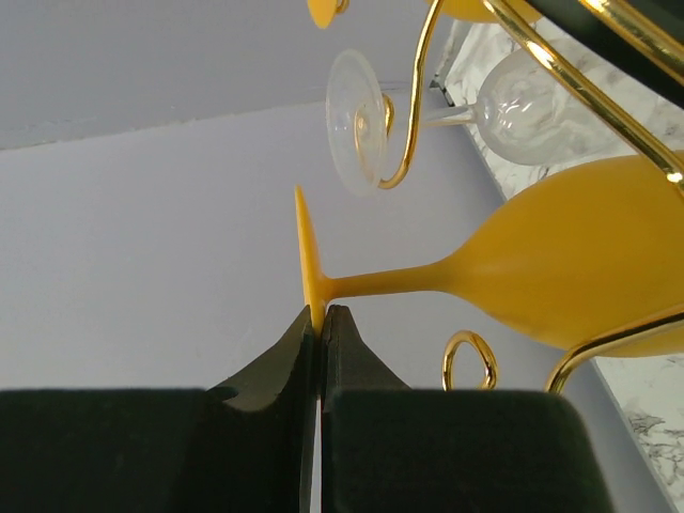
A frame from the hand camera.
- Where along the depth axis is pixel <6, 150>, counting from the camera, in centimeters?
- approx. 48.6 centimeters
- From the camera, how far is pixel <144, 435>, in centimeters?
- approx. 3.1 centimeters
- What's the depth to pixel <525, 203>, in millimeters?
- approx. 140 millimeters
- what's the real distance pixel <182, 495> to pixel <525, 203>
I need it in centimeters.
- approx. 13.7 centimeters
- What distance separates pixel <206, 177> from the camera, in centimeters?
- approx. 51.5 centimeters
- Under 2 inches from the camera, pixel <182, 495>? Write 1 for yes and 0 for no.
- 1
